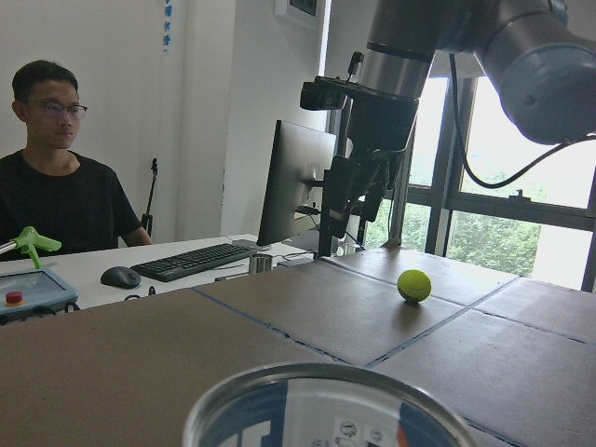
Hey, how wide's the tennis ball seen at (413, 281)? ~0.06 m
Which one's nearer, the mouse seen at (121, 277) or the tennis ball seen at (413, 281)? The tennis ball
